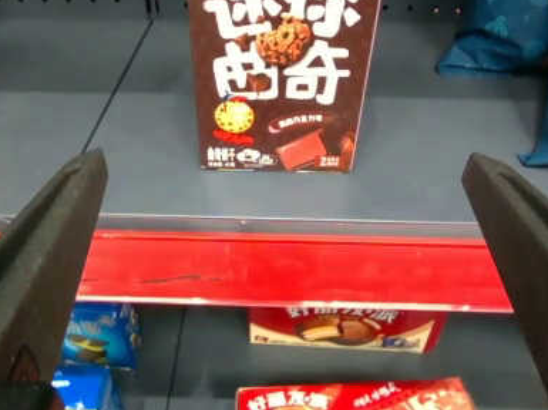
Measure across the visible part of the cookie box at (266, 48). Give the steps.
True span ≈ 9.7 cm
Opposite edges: (191, 48), (372, 48)
Apparent span = 372 - 191 = 181 px
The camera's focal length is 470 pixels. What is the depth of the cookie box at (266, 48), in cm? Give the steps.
Depth = focal length · true span / apparent span = 470 · 9.7 / 181 = 25.2 cm
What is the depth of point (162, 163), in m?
0.298
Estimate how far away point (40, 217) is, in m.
0.097
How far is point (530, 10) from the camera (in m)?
0.347
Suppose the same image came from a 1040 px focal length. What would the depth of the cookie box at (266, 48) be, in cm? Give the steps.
Depth = focal length · true span / apparent span = 1040 · 9.7 / 181 = 55.7 cm
